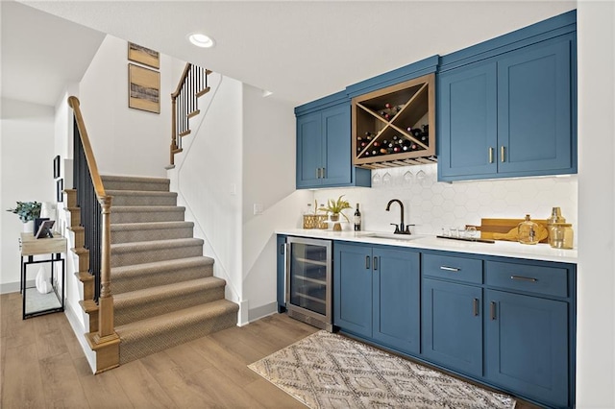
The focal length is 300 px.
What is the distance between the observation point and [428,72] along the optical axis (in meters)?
2.58

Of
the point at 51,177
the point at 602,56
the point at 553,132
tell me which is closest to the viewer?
the point at 602,56

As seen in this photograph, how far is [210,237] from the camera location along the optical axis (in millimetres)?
3713

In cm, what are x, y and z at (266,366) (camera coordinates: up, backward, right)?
(-126, -238, -32)

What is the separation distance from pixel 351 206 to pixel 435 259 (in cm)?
147

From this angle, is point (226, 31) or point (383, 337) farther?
point (383, 337)

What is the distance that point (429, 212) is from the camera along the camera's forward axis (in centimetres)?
296

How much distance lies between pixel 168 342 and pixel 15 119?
381 centimetres

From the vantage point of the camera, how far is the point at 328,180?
344cm

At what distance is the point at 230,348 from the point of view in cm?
269

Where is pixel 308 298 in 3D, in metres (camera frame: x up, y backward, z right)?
(-1.00, -3.26, 0.02)

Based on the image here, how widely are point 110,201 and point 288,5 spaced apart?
1.93 m

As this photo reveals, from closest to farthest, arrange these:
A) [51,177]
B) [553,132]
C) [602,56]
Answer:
[602,56], [553,132], [51,177]

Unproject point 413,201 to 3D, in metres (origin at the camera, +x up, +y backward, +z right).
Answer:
(0.03, -3.08, 1.07)

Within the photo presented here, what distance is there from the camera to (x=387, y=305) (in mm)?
2598

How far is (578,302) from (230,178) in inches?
126

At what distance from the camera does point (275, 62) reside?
2.63m

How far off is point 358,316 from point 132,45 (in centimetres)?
548

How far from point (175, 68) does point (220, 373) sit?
5125 millimetres

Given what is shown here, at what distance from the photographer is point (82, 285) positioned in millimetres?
2576

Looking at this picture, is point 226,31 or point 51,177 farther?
point 51,177

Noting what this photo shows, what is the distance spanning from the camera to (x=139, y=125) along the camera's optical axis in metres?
5.05

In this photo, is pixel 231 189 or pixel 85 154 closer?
pixel 85 154
